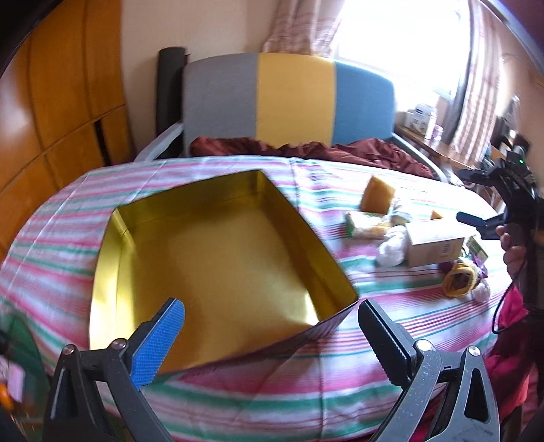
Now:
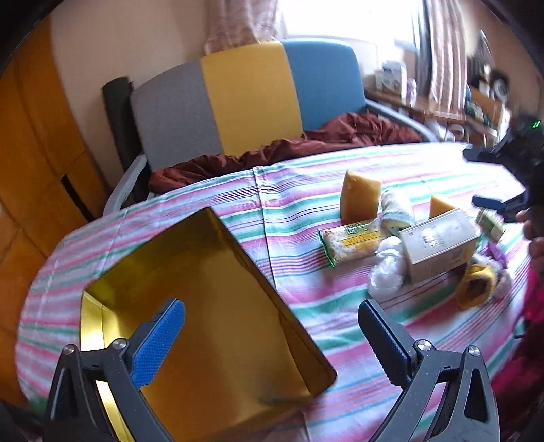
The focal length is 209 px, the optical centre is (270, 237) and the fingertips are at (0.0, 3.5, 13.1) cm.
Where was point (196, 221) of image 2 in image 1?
[242, 179]
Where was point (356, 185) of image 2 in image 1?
[378, 185]
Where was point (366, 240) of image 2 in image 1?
[378, 225]
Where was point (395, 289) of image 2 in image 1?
[398, 261]
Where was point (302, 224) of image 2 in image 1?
[329, 205]
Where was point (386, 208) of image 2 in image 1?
[396, 209]
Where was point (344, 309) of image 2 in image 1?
[357, 268]
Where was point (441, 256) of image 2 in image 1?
[435, 245]
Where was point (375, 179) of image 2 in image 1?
[392, 186]
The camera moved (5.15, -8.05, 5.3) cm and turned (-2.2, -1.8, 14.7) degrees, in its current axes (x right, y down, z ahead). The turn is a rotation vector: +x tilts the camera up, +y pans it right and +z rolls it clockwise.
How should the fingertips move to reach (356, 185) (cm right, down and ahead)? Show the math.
Same point in image 1: (378, 185)
Lens distortion: too large to triangulate
Depth: about 27.0 cm
Right of the camera: about 12.2 cm
Down from the camera: about -7.4 cm
From the fingertips = (right, down, depth) - fingertips = (12.2, -7.4, 27.0) - (0.0, 3.5, 13.1) = (12.2, -10.9, 13.9) cm
Between the fingers? no
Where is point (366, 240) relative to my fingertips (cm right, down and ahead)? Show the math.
Same point in image 1: (378, 225)
Lens distortion: too large to triangulate
Depth: about 25.2 cm
Right of the camera: about 12.5 cm
Down from the camera: about 0.3 cm
From the fingertips = (right, down, depth) - fingertips = (12.5, 0.3, 25.2) - (0.0, 3.5, 13.1) = (12.5, -3.2, 12.1) cm
Between the fingers? no
